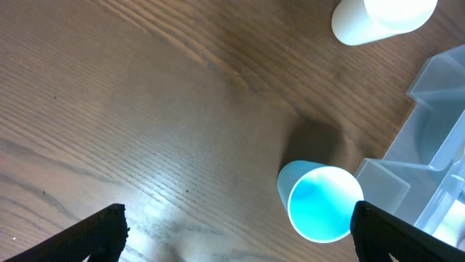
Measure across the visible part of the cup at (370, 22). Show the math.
Real size ~ 9.7 cm
Opposite edges: (331, 22), (424, 22)
Size in the image = 424 - 331 = 93 px
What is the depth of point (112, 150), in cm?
29.1
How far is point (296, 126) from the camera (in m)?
0.307
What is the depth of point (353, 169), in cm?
31.8
